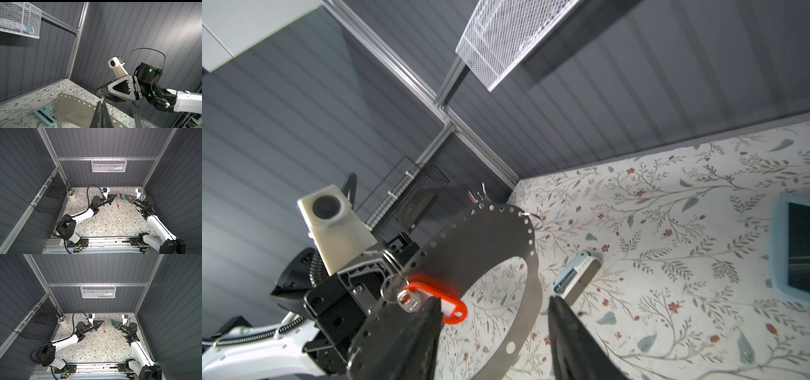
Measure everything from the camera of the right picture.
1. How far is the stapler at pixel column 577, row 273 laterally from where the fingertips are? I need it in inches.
For the stapler at pixel column 577, row 273: 6.4 in right.
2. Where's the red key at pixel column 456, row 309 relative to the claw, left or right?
Left for the red key at pixel column 456, row 309.
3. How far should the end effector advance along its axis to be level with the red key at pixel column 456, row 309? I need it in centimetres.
The red key at pixel column 456, row 309: 3.4 cm.
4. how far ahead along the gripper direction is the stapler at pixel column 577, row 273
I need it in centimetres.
About 23.2 cm, forward only.
